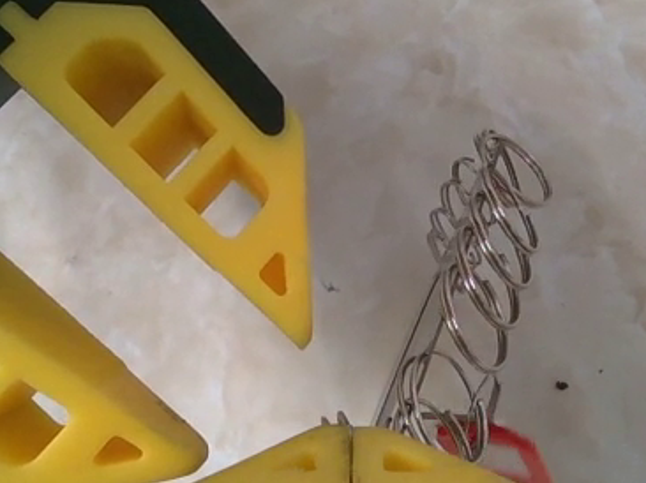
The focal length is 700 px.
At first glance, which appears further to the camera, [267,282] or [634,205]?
[634,205]

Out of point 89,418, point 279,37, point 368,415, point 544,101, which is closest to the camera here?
point 89,418

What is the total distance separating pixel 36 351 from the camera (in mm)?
99

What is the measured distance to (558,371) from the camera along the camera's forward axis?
23.4 centimetres

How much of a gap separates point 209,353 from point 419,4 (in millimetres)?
182

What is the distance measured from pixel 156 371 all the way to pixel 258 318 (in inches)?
1.65

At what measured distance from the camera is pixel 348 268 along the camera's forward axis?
0.866 feet

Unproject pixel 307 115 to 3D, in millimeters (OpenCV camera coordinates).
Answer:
(-6, -55, 298)

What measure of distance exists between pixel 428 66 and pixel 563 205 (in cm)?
8.7

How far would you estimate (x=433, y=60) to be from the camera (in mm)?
298

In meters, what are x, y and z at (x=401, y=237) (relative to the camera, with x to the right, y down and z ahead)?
(0.030, -0.002, 0.265)

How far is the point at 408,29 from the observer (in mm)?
308

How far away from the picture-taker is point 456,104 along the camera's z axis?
0.286 m

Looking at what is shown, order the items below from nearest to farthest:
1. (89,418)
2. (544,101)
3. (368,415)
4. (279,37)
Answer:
(89,418)
(368,415)
(544,101)
(279,37)

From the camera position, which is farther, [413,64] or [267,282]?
[413,64]

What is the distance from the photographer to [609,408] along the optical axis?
0.739 feet

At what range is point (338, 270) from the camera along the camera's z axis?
0.264m

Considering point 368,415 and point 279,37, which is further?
point 279,37

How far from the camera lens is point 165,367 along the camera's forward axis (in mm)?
260

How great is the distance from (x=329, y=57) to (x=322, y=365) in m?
0.141

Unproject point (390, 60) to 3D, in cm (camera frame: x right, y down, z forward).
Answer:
(3.0, -8.0, 30.2)

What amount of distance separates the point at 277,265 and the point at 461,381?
14.3 cm

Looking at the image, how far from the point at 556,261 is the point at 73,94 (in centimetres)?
19.8
